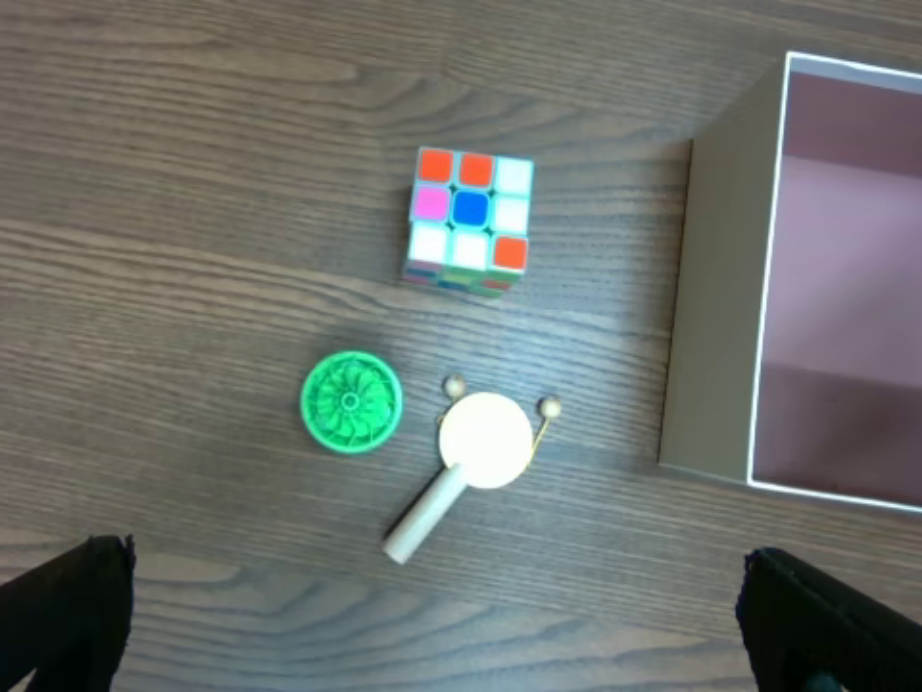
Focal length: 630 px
[request] is the colourful cube at column 469, row 210 sitting to the right of the fingers? Return a boolean.
[reply] true
[request] To keep away from the green round toy, should the gripper head left or head right?
[reply] right
[request] Picture-wise, does getting the green round toy to the colourful cube at column 469, row 210 require moving it down or up?
[reply] up
